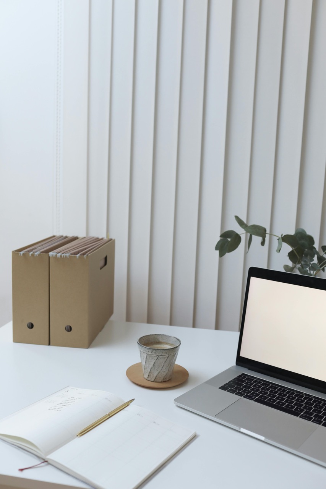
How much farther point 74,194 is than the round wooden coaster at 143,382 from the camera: 0.504 m.
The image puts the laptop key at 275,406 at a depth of 1.120 m.
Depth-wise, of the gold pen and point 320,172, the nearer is the gold pen.
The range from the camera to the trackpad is 1.070 m.
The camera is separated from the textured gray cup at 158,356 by 1.187 m.
